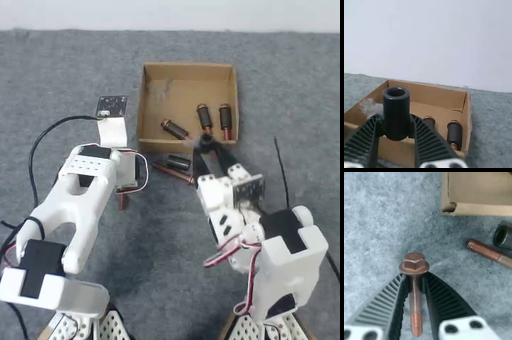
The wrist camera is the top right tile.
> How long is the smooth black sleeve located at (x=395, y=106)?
1.5 inches.
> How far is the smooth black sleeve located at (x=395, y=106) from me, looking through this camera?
4.1 inches.
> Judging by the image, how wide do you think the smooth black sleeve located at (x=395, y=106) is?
0.7 inches.
